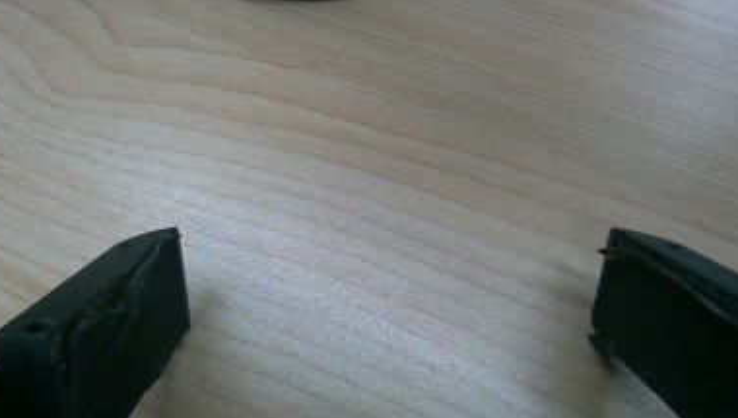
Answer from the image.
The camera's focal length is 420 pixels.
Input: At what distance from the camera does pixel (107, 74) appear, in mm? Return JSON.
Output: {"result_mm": 128}
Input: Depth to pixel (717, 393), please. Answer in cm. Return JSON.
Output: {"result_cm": 6.2}
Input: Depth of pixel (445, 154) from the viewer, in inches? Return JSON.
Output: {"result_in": 4.6}
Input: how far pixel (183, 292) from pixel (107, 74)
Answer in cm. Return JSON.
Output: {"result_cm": 8.7}
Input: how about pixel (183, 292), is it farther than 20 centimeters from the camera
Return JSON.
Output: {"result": false}
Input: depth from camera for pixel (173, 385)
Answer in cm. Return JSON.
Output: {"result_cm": 8.8}
